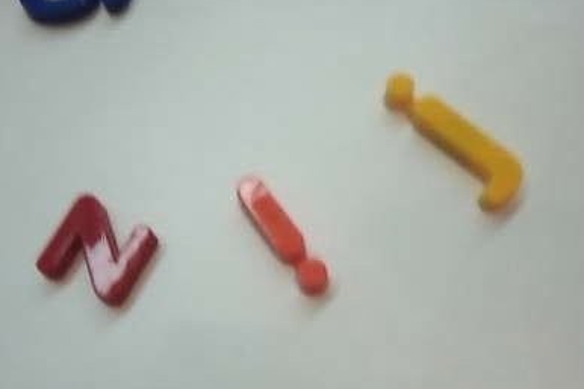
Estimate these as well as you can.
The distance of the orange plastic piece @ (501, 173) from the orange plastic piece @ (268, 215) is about 55 mm.
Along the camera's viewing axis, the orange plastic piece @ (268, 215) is 161 mm out.
